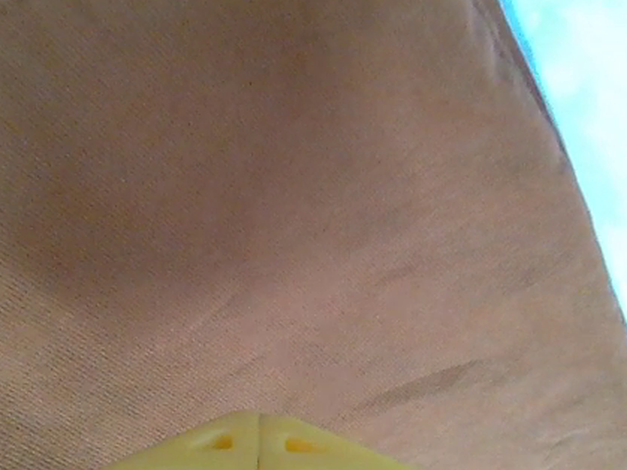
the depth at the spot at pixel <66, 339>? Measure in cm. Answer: It's roughly 12cm from the lens.
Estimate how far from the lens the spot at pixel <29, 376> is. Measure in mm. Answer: Its depth is about 122mm.
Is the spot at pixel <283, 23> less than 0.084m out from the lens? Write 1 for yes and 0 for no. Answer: 0
